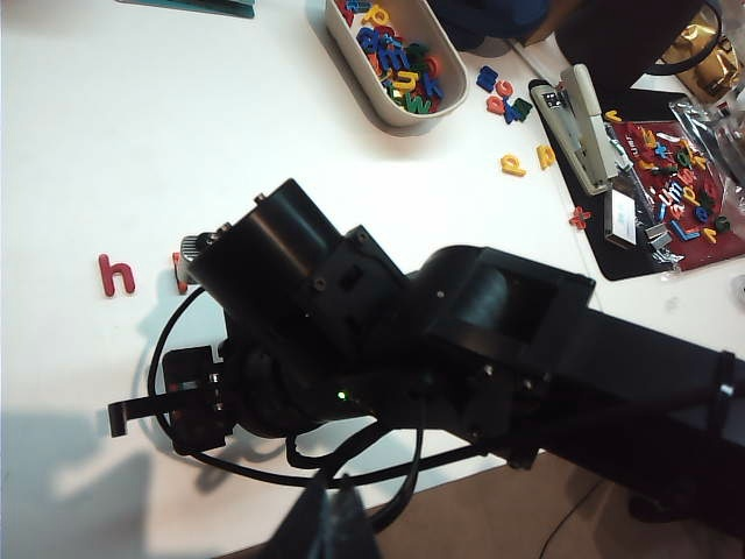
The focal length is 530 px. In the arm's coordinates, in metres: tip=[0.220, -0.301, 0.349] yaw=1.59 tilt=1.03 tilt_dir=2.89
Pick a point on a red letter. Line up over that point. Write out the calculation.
Red letter: pixel (120, 268)
Spot straight below the gripper: (168, 531)
Gap right in the picture ≈ -0.070 m
Gap up in the picture ≈ 0.175 m
Picture right, in the arm's axes = (cos(yaw), sin(yaw)) = (cos(1.59), sin(1.59)) = (-0.019, 1.000)
Picture up, in the arm's axes = (-sin(yaw), cos(yaw)) = (-1.000, -0.019)
Move = gap right * picture right + gap up * picture up = -0.070 * (-0.019, 1.000) + 0.175 * (-1.000, -0.019) = (-0.174, -0.073) m
Goal = tip + move = (0.220, -0.301) + (-0.174, -0.073) = (0.046, -0.374) m
Distance to move = sqrt((-0.174)^2 + (-0.073)^2) = 0.189 m
Lined up before moving (within 0.02 m)? 0.189 >= 0.02, so no
